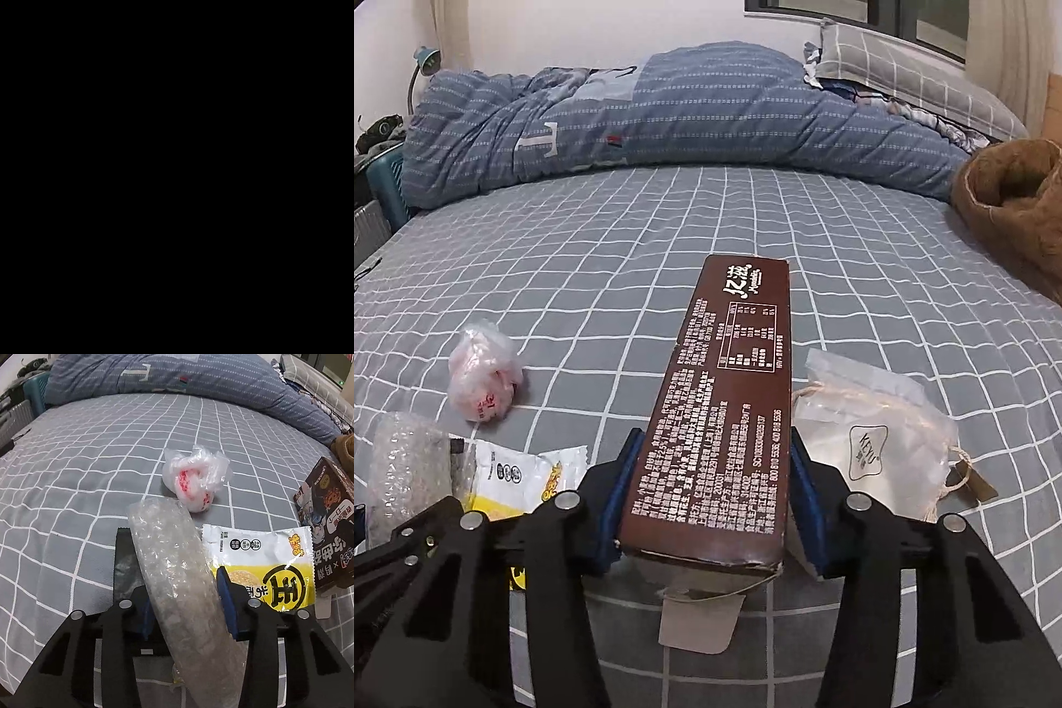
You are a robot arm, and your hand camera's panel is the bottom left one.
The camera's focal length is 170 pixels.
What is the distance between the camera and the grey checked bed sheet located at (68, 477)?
19.7 cm
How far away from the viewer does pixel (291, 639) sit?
5.0 cm
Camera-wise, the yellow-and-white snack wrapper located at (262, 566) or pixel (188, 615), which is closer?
Pixel (188, 615)
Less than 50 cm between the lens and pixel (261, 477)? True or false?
True
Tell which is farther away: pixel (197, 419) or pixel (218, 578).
Pixel (197, 419)
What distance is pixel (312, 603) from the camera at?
10.5 cm
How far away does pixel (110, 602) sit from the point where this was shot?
11.8 cm
